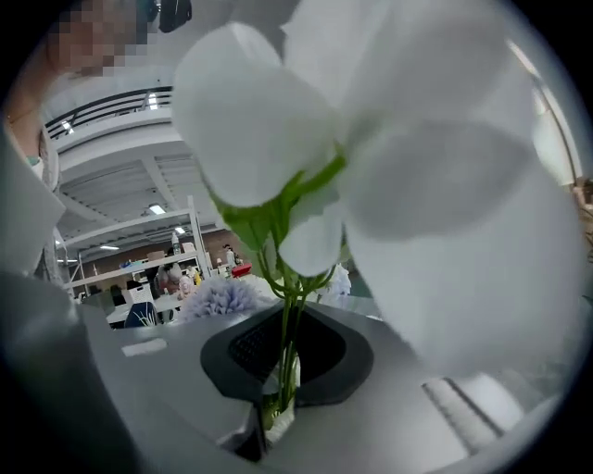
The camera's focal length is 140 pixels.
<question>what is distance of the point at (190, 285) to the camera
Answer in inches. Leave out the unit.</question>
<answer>43.1</answer>
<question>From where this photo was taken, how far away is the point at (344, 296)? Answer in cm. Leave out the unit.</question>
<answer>60.3</answer>
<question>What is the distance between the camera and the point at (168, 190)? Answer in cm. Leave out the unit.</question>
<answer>213.3</answer>
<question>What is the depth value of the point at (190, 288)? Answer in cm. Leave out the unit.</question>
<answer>108.5</answer>
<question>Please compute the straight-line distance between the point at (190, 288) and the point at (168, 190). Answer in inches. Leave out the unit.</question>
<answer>89.5</answer>
